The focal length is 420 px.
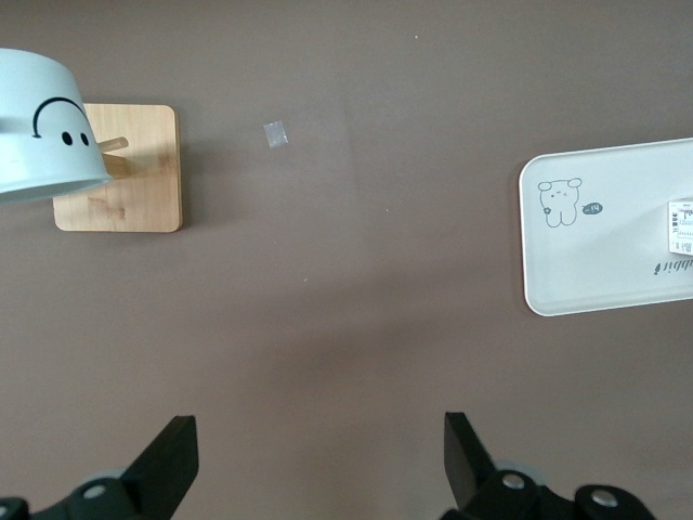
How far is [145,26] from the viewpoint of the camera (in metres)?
0.520

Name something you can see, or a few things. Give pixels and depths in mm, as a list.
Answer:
- tray (596,249): 574 mm
- rack (135,184): 543 mm
- cup (38,126): 273 mm

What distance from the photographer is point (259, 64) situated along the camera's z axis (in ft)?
1.737

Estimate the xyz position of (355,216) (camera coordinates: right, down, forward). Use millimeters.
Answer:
(7, -65, 563)

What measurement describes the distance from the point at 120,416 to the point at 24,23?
0.529 meters

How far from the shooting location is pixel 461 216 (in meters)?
0.566

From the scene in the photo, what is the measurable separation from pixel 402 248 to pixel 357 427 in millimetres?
268

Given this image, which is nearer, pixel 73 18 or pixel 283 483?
pixel 73 18

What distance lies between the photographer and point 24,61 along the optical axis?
27.2 cm

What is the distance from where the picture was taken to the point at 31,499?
617 mm

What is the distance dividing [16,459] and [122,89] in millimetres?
549

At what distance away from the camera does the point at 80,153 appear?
295 mm

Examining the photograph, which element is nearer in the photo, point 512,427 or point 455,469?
point 455,469

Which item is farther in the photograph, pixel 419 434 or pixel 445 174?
pixel 419 434

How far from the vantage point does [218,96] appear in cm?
53.5

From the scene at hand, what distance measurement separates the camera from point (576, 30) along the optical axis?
1.741 ft

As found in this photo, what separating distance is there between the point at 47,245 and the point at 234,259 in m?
0.253

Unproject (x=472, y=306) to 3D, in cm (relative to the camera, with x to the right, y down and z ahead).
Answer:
(17.1, 5.8, 58.6)
